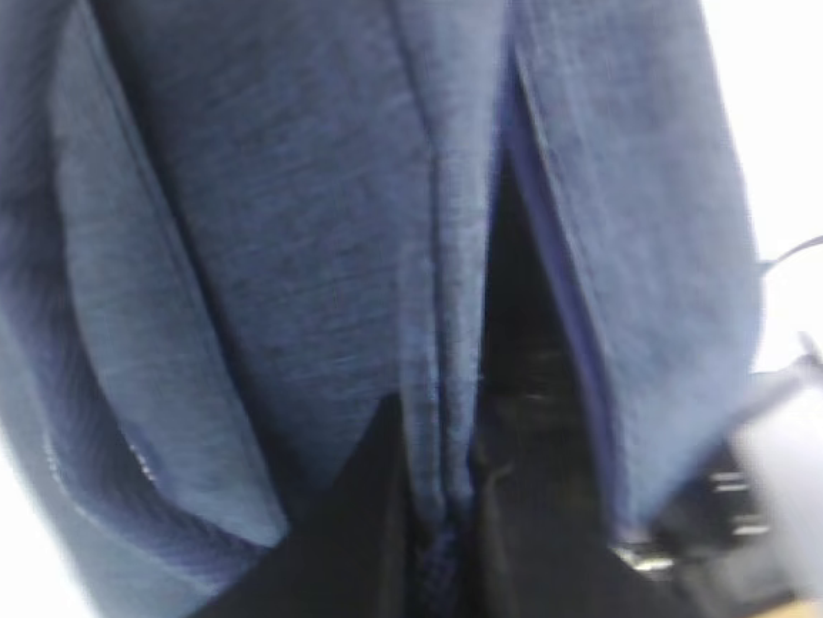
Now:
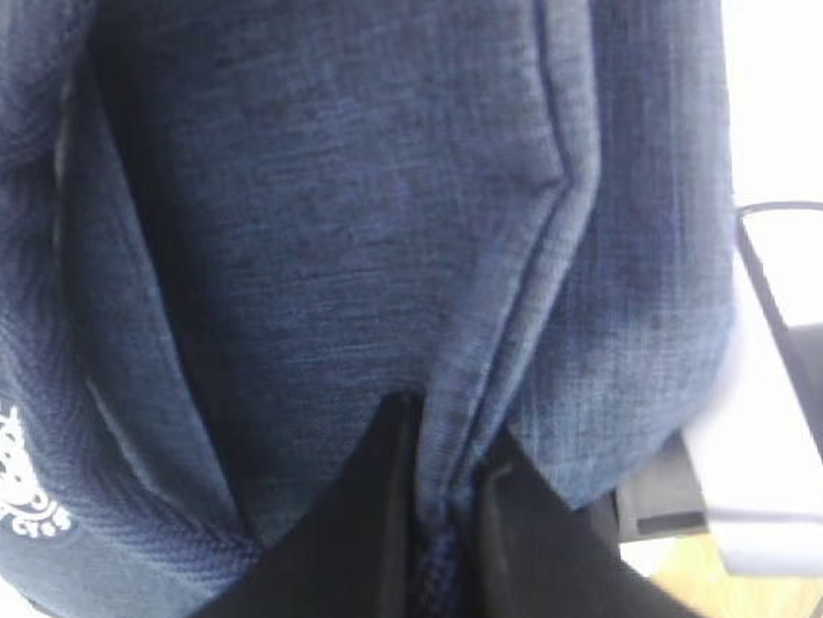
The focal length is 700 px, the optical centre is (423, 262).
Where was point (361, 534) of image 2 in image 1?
on the gripper
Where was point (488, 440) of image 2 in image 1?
on the gripper
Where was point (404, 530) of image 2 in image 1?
on the gripper
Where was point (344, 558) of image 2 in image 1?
on the gripper
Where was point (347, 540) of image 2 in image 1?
on the gripper
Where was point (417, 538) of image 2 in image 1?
on the gripper
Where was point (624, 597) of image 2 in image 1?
on the gripper
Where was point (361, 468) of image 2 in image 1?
on the gripper
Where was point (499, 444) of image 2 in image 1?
on the gripper
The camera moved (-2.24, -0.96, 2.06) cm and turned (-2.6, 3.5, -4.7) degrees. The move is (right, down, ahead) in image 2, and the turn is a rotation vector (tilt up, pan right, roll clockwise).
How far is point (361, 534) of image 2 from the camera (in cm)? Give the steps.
Match in image 1: it moves with the camera, so can't triangulate
Estimated depth ≈ 7.8 cm
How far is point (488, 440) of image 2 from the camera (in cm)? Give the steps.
Match in image 1: it moves with the camera, so can't triangulate
Estimated depth ≈ 9.9 cm
